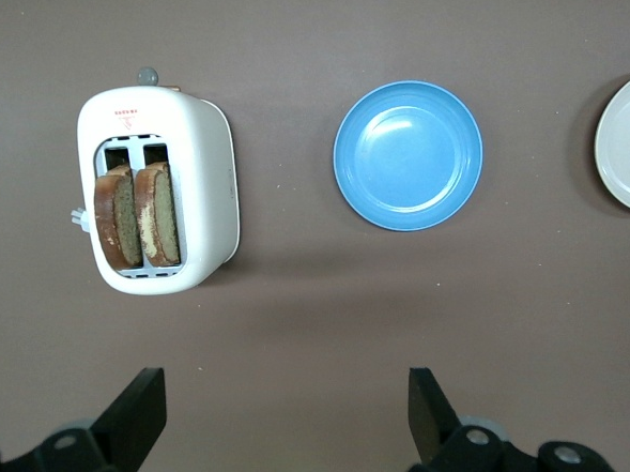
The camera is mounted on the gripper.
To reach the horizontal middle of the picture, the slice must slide right.
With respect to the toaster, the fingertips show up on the right side of the frame.
